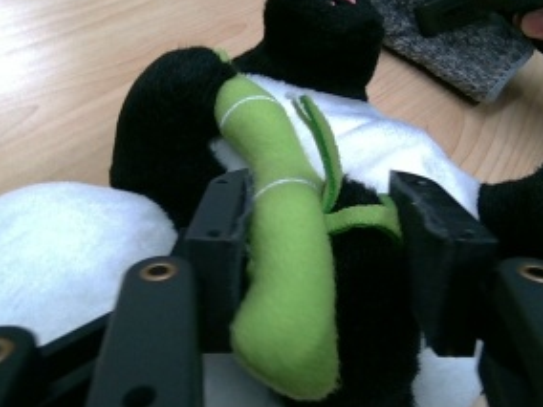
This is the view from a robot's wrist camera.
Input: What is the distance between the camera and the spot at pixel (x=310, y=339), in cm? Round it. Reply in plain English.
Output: The spot at pixel (x=310, y=339) is at a depth of 9cm.
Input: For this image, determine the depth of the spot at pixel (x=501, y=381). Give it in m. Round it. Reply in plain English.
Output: In camera coordinates, the spot at pixel (x=501, y=381) has a depth of 0.06m.
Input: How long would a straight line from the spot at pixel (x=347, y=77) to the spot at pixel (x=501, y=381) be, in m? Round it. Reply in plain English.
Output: A straight line from the spot at pixel (x=347, y=77) to the spot at pixel (x=501, y=381) would be 0.13m long.
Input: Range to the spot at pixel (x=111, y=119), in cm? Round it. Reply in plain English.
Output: From where the picture was taken, the spot at pixel (x=111, y=119) is about 24cm away.
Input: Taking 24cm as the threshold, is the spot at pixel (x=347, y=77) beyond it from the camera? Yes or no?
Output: No
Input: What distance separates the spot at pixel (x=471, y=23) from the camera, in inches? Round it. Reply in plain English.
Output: The spot at pixel (x=471, y=23) sits 11in from the camera.
